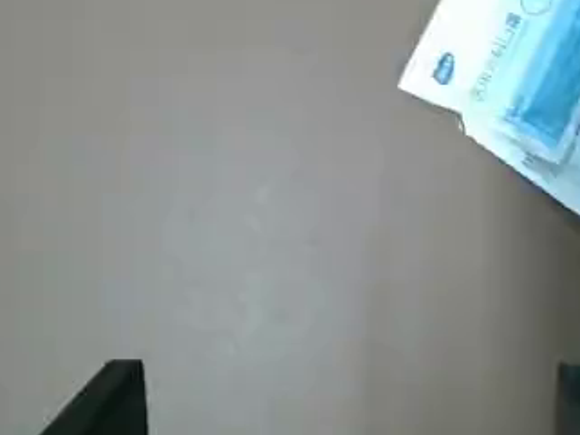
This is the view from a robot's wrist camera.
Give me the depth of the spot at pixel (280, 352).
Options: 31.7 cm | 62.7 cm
62.7 cm
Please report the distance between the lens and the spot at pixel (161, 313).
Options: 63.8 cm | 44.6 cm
63.8 cm
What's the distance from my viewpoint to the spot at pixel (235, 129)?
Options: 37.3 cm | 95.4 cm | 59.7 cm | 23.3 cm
59.7 cm
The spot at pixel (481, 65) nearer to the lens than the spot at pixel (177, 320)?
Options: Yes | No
Yes
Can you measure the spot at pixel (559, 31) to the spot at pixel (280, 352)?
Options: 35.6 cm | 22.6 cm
35.6 cm
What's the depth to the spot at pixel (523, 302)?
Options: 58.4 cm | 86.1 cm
58.4 cm
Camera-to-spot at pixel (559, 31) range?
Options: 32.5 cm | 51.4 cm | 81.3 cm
51.4 cm
